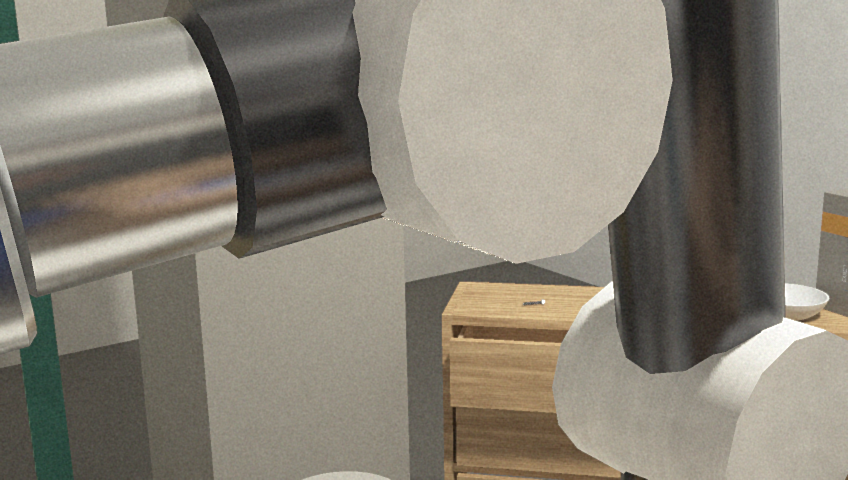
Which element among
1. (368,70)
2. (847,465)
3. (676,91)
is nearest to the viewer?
(368,70)

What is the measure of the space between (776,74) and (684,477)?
0.154 metres

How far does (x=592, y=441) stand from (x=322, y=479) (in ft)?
0.462

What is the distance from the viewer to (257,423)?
1.542m

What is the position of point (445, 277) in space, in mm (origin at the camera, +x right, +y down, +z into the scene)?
(100, 174, 4347)

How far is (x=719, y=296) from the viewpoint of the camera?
0.349m

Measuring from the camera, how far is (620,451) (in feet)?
1.277

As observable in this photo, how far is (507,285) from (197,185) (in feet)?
5.228

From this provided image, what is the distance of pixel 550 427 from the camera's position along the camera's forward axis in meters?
1.626

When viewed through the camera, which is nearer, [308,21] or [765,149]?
[308,21]

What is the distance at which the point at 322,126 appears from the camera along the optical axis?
0.217 metres

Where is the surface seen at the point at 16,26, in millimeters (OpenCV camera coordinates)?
(-933, -489, 2150)

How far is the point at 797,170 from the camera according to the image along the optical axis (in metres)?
3.240

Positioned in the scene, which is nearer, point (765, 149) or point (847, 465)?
point (765, 149)

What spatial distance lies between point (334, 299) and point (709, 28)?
1279 millimetres

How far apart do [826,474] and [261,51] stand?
0.292 meters

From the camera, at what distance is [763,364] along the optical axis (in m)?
0.343

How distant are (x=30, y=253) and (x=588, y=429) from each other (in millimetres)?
268

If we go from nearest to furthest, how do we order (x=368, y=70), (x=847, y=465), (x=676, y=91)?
(x=368, y=70) < (x=676, y=91) < (x=847, y=465)

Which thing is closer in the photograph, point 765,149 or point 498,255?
point 498,255

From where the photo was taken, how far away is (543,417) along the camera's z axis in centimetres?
162.4

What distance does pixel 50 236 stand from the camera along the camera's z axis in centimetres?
19.8

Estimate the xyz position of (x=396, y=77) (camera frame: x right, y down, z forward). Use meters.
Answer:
(-0.006, -0.036, 0.208)
